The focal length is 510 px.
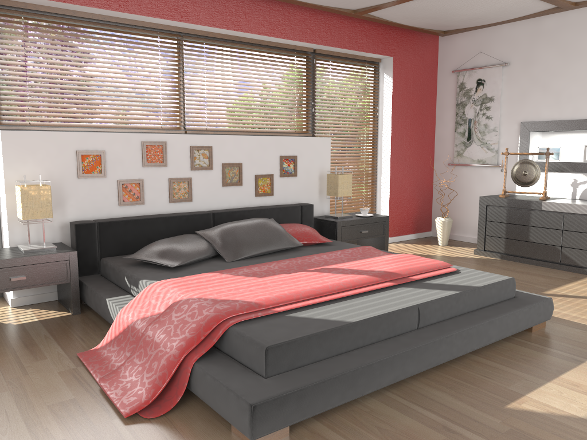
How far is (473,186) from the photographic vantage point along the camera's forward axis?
5.89 meters

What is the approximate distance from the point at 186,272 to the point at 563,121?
158 inches

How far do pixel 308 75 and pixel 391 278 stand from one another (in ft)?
9.63

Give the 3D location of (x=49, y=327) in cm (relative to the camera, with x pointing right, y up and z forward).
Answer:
(-149, -66, 310)

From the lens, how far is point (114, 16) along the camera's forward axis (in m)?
3.95

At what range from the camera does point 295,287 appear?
2661 millimetres

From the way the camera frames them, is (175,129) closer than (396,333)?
No

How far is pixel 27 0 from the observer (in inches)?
139

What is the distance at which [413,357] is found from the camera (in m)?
2.30

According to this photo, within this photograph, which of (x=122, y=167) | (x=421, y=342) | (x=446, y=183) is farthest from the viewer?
(x=446, y=183)

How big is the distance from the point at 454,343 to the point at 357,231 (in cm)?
242

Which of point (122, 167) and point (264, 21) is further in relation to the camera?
point (264, 21)

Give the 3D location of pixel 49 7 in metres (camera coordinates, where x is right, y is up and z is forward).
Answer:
(-1.76, 1.53, 3.67)

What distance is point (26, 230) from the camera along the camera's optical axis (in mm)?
3505

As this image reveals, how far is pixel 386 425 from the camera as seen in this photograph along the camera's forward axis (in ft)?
6.56

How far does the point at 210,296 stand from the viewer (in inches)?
98.5

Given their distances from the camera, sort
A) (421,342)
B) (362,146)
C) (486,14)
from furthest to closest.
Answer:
(362,146) > (486,14) > (421,342)

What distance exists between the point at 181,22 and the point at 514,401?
11.8 ft

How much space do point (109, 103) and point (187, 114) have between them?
679 millimetres

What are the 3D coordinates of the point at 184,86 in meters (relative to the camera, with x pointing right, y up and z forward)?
(-0.94, 1.16, 4.40)

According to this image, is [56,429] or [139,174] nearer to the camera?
[56,429]

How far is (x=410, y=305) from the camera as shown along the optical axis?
2525mm

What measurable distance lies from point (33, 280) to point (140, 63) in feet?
6.53
